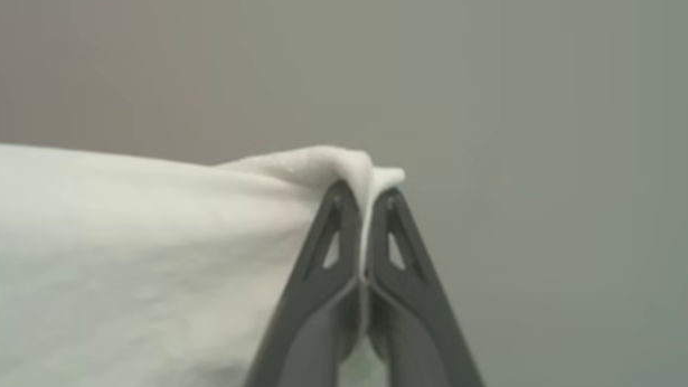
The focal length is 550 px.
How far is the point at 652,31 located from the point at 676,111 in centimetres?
5.2

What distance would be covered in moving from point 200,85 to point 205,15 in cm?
3.8

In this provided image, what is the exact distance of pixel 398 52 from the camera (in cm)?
26.6

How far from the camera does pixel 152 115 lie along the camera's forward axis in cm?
29.0

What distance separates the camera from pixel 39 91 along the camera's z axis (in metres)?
0.28

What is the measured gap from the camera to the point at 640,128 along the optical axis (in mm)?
293

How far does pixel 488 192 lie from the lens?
0.32m

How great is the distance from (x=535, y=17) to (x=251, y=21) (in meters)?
0.14

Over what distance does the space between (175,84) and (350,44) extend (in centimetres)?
9.3

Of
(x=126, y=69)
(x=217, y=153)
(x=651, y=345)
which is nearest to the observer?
(x=126, y=69)

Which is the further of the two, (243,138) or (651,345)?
(651,345)

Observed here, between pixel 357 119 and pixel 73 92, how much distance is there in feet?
0.49

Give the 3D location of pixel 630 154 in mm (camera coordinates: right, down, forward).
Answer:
(160, -22, 304)

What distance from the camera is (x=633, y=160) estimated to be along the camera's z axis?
1.005 feet

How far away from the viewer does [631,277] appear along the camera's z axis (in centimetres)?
36.5

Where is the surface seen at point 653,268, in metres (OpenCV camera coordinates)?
(0.202, 0.049, 0.360)

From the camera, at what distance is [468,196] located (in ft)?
1.06

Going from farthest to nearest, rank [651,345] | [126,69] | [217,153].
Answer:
1. [651,345]
2. [217,153]
3. [126,69]

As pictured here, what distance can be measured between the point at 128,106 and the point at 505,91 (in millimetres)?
198

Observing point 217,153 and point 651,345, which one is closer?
point 217,153

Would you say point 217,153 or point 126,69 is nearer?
point 126,69

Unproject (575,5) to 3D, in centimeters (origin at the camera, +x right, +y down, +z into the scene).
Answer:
(10.9, -8.8, 25.0)

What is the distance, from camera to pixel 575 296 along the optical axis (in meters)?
0.38
